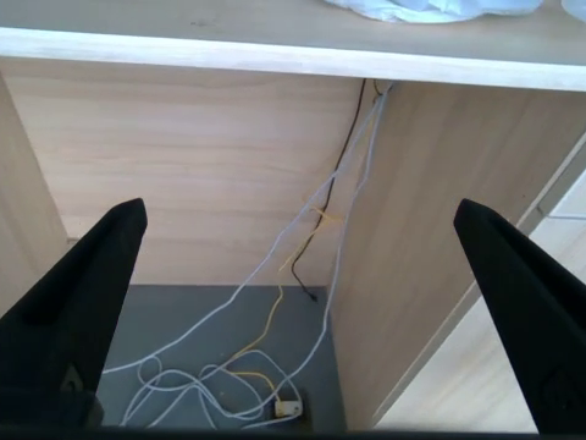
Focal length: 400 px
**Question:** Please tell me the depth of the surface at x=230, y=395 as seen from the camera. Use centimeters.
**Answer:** 105.9 centimeters

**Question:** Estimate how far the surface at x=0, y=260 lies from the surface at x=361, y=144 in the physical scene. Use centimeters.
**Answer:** 77.0 centimeters

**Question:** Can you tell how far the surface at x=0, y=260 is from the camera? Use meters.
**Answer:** 0.770 meters

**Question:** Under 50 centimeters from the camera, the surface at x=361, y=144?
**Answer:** no

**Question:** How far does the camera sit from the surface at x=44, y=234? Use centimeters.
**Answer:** 94.2 centimeters

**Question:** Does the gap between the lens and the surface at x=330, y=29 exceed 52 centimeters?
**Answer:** no

